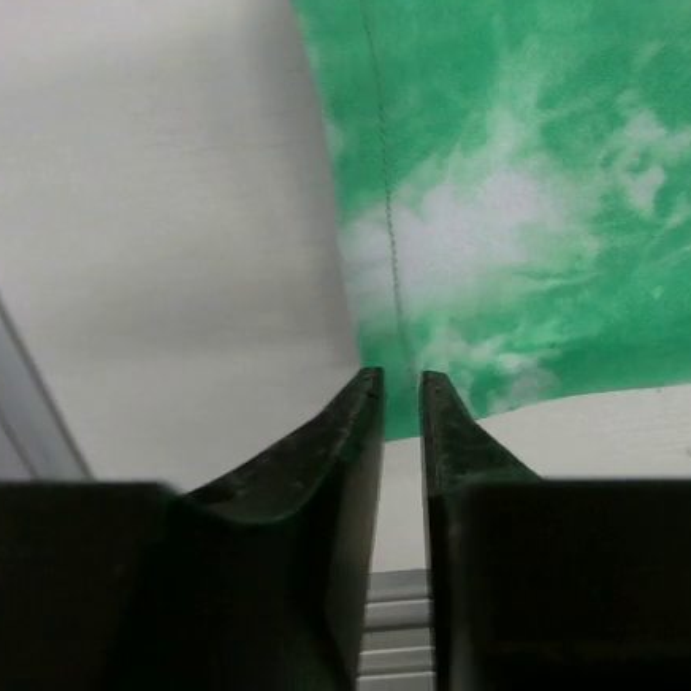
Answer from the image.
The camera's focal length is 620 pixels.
[request] How far in front of the tool tip does the fabric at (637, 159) sit along the tool axis, ignoring sideways offset (m)? Round it.
[reply] Around 0.05 m
[request] Checking alignment with the fabric: does the arm go left or right?
[reply] Right
